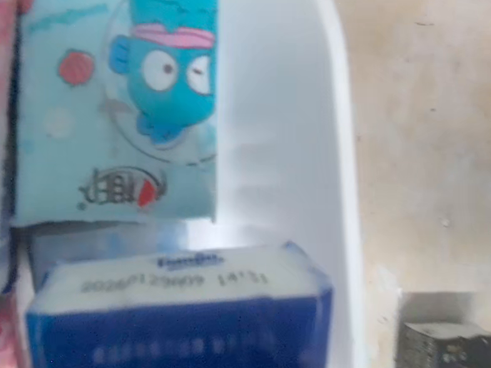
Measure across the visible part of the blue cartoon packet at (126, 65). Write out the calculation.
Actual size ≈ 4.9 cm
Edge pixels: (19, 65), (216, 66)
Apparent size = √((216 - 19)² + (66 - 65)²) = 197 px
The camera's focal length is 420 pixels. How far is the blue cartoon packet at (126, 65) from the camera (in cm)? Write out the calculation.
Depth = focal length · actual size / apparent size = 420 · 4.9 / 197 = 10.4 cm
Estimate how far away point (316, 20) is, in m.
0.116
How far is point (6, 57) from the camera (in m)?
0.099
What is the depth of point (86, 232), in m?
0.105
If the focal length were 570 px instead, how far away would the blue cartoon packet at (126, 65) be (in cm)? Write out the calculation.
Depth = focal length · actual size / apparent size = 570 · 4.9 / 197 = 14.2 cm
